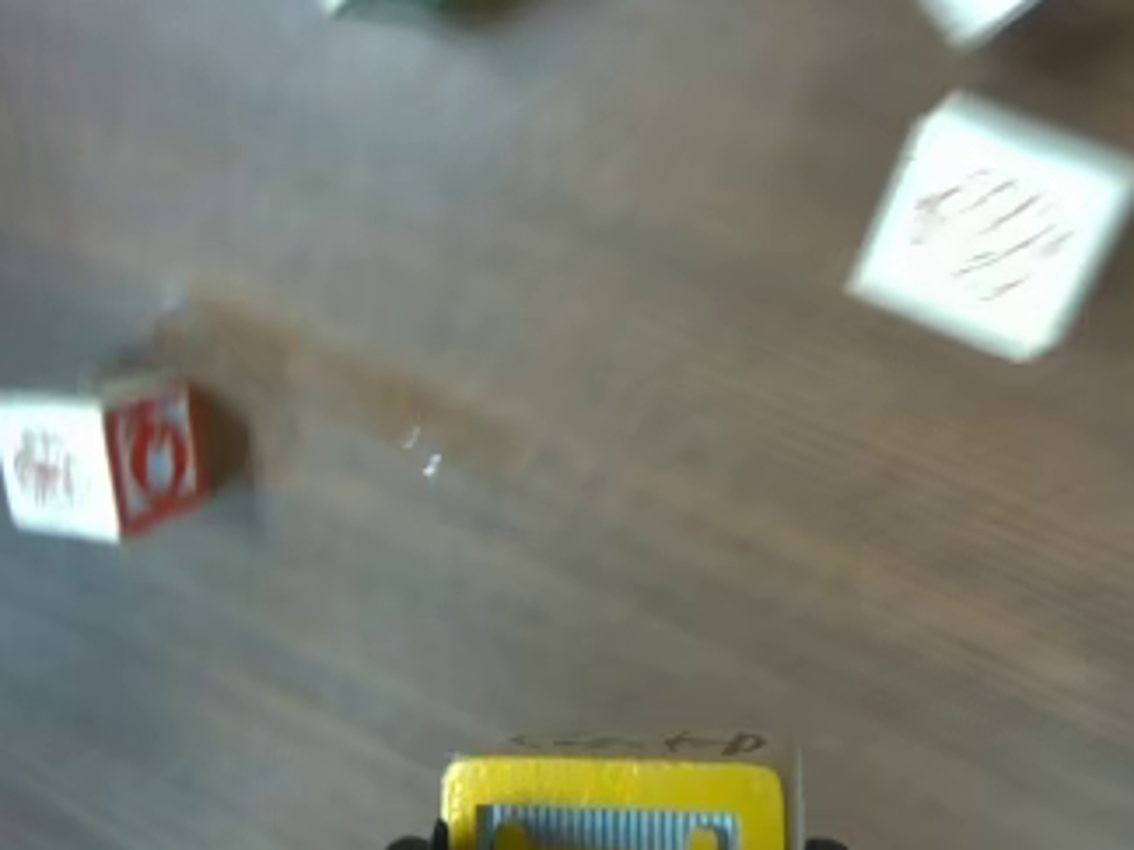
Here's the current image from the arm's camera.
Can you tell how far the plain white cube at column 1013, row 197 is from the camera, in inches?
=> Approximately 6.6 inches
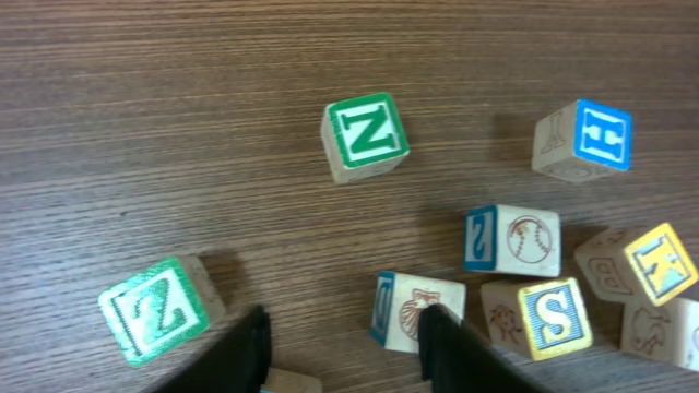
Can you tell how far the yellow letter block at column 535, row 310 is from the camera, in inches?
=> Approximately 5.8 inches
